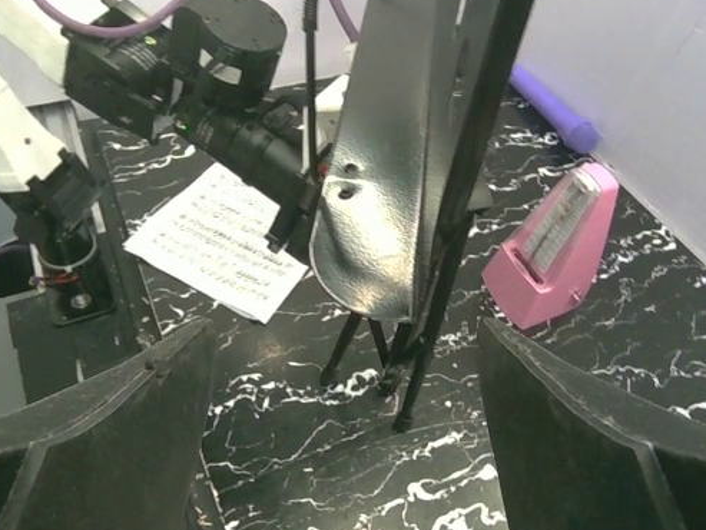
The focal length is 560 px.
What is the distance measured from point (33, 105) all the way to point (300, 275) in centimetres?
50.9

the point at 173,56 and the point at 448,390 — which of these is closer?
the point at 173,56

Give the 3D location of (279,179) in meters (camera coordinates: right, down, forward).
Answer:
(-0.053, -0.062, 0.409)

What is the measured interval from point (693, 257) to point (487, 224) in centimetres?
29.4

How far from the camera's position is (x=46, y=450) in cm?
6.7

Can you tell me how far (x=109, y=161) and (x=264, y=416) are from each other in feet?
1.476

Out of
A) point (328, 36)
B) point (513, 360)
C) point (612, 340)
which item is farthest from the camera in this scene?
point (328, 36)

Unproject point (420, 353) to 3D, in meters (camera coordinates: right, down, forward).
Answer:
(0.061, 0.080, 0.514)

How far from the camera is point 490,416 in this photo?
0.137m

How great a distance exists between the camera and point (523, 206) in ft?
2.668

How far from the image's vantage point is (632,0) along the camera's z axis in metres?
0.772

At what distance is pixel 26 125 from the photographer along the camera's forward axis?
21.31 inches

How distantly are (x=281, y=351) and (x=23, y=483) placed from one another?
578 mm

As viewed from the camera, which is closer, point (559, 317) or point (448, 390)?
point (448, 390)

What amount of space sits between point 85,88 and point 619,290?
65.6 centimetres

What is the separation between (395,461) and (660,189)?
0.569 meters

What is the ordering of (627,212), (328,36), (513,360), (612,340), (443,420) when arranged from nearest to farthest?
(513,360) → (443,420) → (612,340) → (627,212) → (328,36)

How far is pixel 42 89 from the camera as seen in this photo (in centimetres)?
82.6

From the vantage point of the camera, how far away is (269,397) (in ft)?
1.961

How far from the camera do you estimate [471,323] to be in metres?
0.680

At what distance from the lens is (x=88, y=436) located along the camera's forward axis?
0.077m

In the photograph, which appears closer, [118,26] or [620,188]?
[118,26]

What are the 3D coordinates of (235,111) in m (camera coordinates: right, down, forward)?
(-0.083, -0.109, 0.398)
